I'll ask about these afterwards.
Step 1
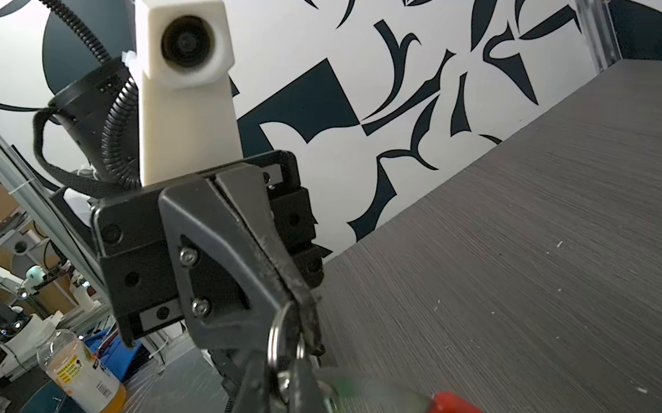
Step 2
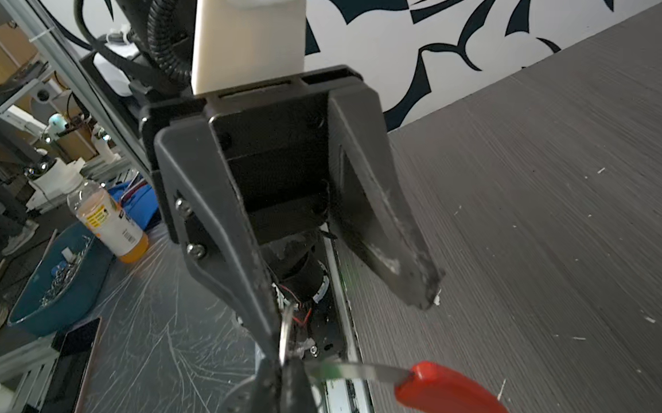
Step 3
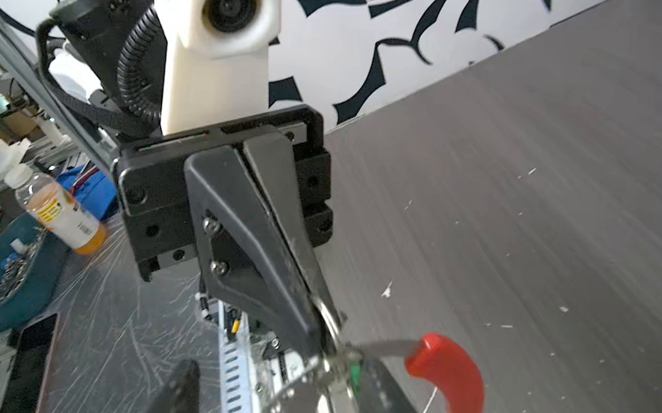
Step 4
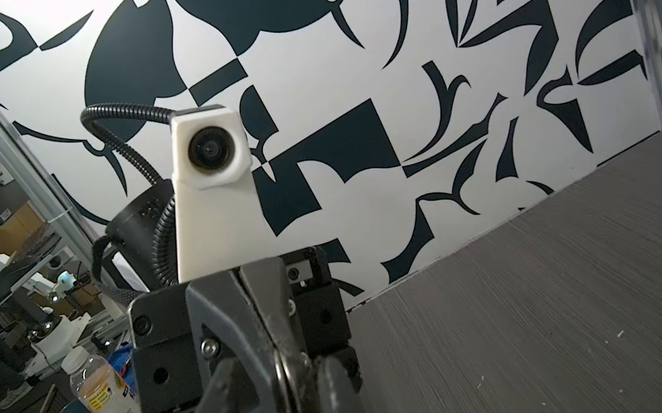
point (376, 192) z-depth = 29.2 inches
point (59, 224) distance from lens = 24.2 inches
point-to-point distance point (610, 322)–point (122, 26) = 29.8 inches
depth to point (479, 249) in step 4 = 28.0 inches
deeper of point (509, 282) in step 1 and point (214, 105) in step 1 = point (509, 282) in step 1
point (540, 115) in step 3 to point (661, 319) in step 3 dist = 11.3 inches
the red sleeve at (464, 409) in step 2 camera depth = 4.8 inches
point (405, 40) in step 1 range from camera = 27.8 inches
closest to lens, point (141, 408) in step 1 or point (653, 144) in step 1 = point (653, 144) in step 1
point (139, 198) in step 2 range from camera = 33.0 inches
